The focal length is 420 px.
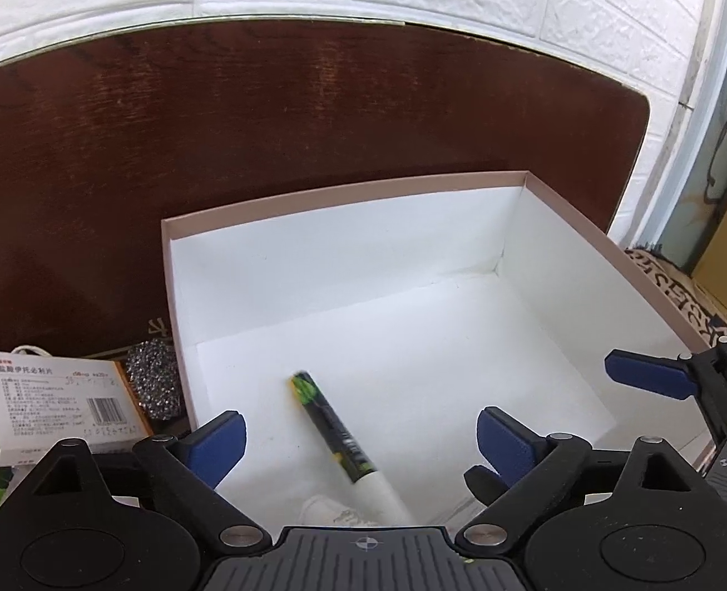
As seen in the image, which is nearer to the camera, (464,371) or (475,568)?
(475,568)

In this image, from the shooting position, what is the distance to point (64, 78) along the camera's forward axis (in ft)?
0.523

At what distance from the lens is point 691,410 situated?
0.221 m

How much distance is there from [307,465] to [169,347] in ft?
0.414

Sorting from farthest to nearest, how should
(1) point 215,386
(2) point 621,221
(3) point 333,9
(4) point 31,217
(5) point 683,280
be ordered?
(2) point 621,221
(5) point 683,280
(1) point 215,386
(3) point 333,9
(4) point 31,217

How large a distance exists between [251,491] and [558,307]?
0.293 m

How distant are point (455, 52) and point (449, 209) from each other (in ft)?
0.425

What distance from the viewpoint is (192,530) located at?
0.206 feet

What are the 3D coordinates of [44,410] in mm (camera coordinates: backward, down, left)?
(-180, 64, 184)

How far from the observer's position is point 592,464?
0.265 ft

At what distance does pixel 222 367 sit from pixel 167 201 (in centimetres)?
13.2

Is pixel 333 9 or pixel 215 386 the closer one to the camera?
pixel 333 9

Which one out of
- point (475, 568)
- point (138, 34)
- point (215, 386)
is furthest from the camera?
point (215, 386)

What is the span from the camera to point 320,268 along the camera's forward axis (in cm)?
31.7

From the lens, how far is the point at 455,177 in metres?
0.314

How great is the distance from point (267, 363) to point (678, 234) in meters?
0.975

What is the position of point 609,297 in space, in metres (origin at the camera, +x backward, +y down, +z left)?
(-0.287, 0.000, -0.194)

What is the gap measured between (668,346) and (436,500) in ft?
0.654

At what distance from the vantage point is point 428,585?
0.048 metres

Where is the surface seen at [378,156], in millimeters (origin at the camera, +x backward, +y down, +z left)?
(-286, -99, -11)

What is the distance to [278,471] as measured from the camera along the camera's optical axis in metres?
0.250

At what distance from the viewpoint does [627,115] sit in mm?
369

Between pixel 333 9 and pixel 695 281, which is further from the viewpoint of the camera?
pixel 695 281
